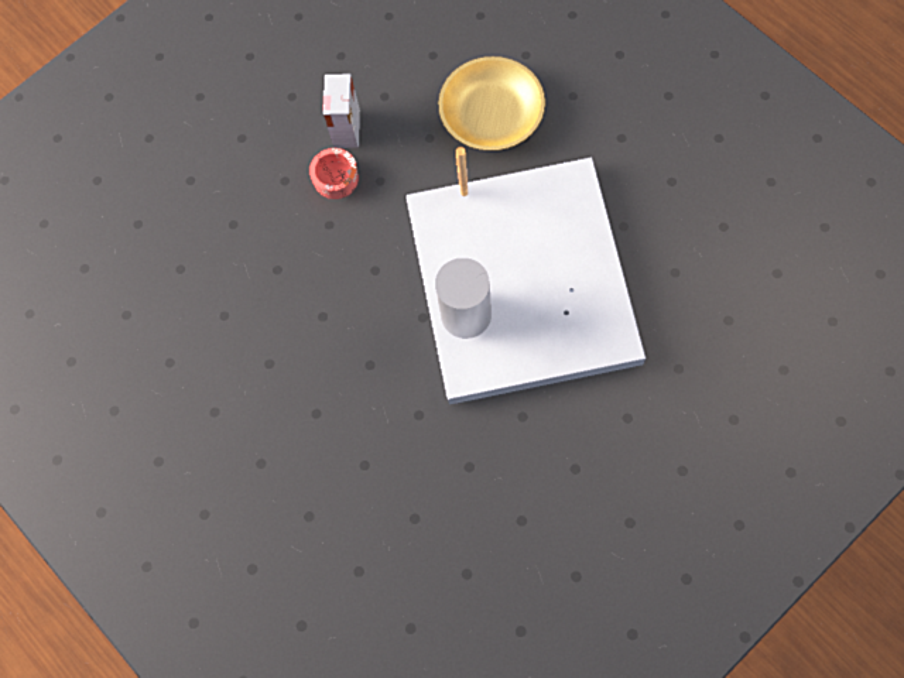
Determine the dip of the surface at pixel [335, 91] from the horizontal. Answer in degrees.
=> Approx. 0 deg.
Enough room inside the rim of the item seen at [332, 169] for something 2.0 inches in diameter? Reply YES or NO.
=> NO.
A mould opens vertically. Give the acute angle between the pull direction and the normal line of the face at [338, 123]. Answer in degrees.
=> Approx. 90 deg.
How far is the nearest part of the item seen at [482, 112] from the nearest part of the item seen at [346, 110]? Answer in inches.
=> Approx. 2.7 inches.
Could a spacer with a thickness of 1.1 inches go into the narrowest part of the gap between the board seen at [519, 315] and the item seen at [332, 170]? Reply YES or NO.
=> YES.
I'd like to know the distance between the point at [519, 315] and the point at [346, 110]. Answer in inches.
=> Approx. 8.3 inches.
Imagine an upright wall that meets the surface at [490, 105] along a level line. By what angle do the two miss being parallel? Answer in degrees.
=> Approx. 90 deg.
